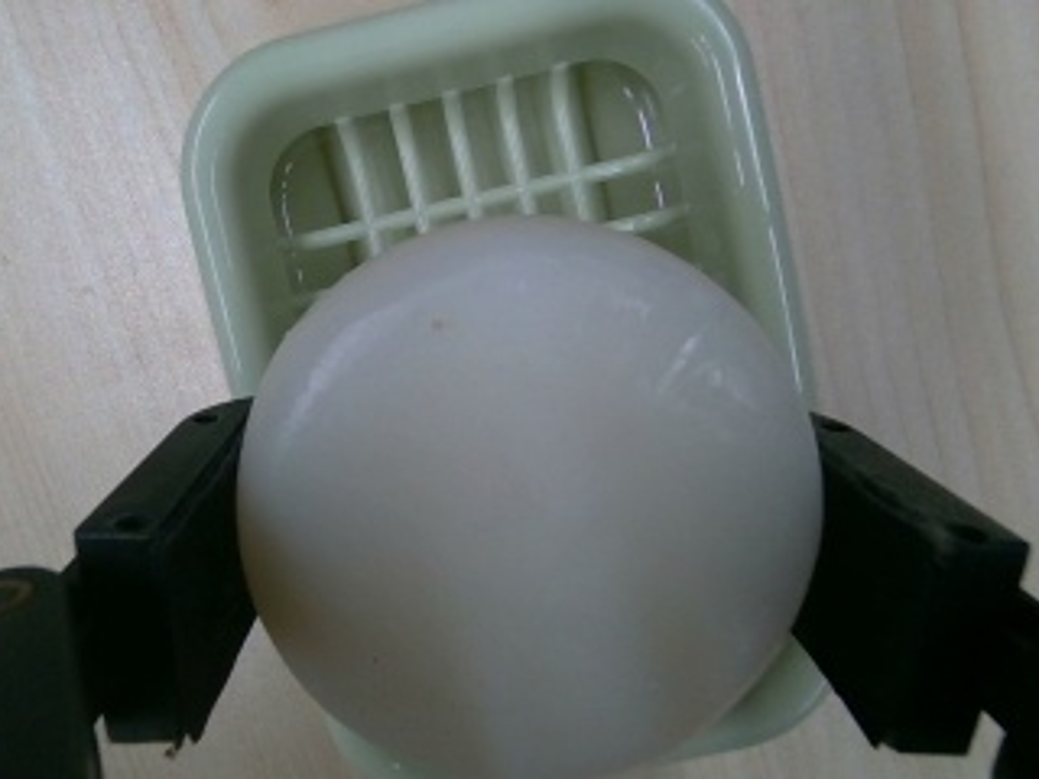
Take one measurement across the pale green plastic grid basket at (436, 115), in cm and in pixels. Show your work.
Physical size ≈ 8.5 cm
Edges: (186, 197), (777, 197)
Size in pixels = 777 − 186 = 591 px
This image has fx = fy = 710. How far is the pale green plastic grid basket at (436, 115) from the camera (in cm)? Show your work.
Distance from the camera = focal length × physical size / size in pixels = 710 × 8.5 / 591 = 10.2 cm
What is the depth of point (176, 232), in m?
0.134
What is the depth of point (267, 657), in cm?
14.5
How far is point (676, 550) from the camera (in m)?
0.071
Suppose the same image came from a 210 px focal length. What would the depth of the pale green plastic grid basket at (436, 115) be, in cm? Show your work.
Distance from the camera = focal length × physical size / size in pixels = 210 × 8.5 / 591 = 3.0 cm
